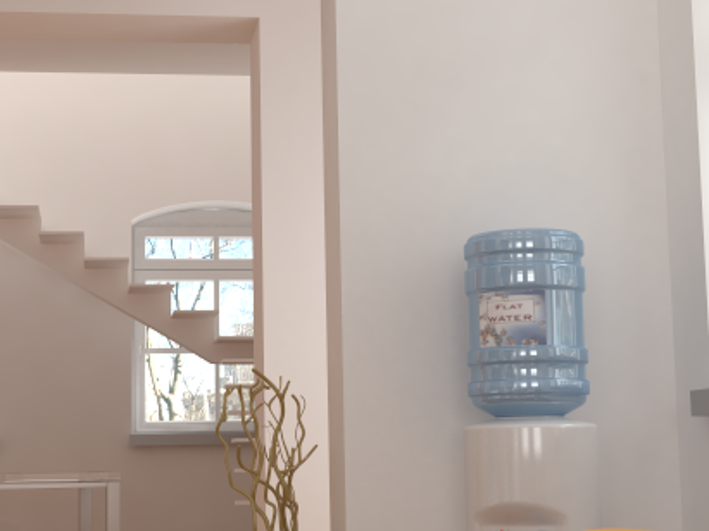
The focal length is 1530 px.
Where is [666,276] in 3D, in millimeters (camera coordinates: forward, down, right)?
(5180, 37, 1049)

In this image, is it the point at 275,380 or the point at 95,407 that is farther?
the point at 95,407

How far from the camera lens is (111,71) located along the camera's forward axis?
1015cm

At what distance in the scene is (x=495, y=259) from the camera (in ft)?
15.4

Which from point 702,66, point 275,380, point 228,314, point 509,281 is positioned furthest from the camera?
point 228,314

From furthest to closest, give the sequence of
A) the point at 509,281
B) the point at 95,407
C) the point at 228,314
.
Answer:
the point at 228,314
the point at 95,407
the point at 509,281

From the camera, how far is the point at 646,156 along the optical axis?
17.1 ft

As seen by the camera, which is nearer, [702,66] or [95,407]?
[702,66]

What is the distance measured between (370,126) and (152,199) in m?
6.48

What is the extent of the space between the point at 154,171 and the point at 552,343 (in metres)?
7.14

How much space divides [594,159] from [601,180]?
0.24ft

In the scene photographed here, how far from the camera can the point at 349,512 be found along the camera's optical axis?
4905mm

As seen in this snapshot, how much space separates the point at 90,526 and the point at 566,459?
20.0ft

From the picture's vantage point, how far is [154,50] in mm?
9666

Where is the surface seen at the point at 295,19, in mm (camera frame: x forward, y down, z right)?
(7623, -1228, -294)

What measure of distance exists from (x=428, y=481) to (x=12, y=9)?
12.0 feet

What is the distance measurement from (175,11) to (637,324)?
335cm

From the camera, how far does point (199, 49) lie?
380 inches

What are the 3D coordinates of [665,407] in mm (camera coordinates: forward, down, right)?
(5118, 472, 1030)

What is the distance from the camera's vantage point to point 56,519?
35.9ft

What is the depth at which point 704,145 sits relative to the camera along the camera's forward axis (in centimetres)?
493

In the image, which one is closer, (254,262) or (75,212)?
(254,262)

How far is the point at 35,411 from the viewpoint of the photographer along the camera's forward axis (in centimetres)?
1103
